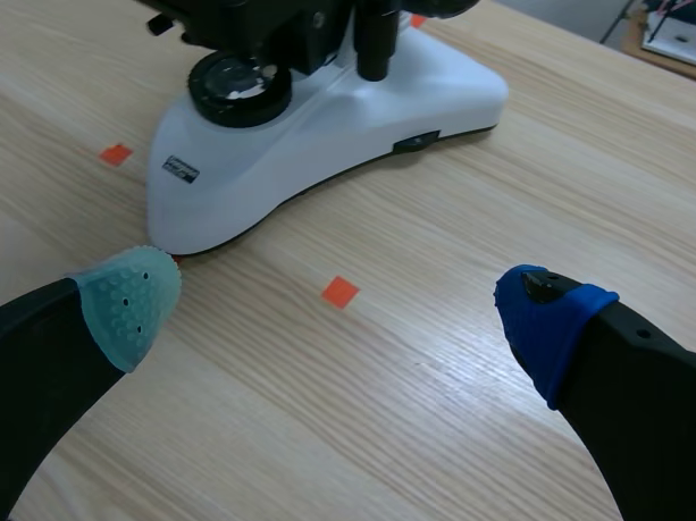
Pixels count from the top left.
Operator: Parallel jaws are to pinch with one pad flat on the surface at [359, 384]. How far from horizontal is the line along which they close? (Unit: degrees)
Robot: 90
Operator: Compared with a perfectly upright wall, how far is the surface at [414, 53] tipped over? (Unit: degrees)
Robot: 78
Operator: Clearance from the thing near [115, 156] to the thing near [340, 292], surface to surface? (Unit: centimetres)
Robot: 19
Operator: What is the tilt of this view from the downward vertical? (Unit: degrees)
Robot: 31
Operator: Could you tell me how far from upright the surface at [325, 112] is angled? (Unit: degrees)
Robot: 53
